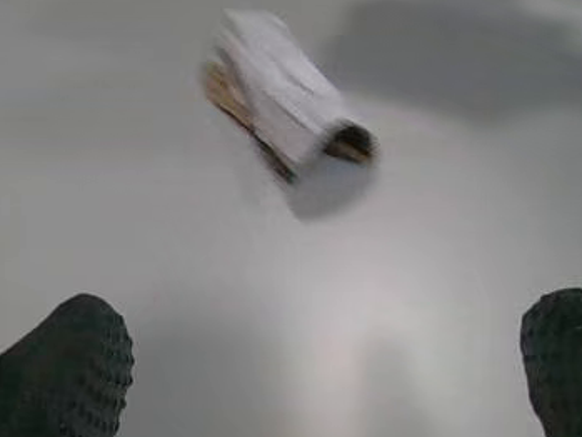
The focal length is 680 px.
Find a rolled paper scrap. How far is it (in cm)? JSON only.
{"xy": [284, 95], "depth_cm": 25.6}
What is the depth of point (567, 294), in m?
0.093
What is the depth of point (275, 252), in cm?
23.5
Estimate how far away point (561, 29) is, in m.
0.292
